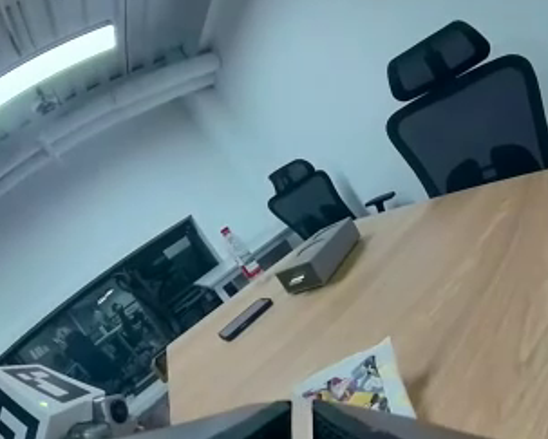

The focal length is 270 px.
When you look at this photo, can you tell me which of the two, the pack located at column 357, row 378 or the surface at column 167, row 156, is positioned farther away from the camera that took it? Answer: That's the surface at column 167, row 156.
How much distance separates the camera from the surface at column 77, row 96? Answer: Depth: 8.2 ft.
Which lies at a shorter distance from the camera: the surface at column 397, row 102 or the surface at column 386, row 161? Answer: The surface at column 397, row 102, by the look of it.
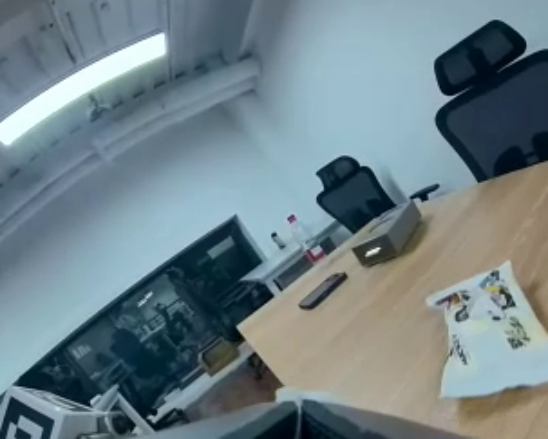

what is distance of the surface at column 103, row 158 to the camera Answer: Maybe 7.6 ft.
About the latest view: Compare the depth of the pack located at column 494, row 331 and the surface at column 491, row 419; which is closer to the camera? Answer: It's the surface at column 491, row 419.
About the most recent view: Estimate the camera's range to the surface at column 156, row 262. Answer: Roughly 9.0 ft.
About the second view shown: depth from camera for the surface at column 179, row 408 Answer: The camera is 7.7 ft from the surface at column 179, row 408.
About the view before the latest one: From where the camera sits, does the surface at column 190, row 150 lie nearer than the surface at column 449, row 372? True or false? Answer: False.
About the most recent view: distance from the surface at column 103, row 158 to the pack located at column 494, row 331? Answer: I get 9.3 ft.
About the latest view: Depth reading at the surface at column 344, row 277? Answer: I'd say 2.4 ft.
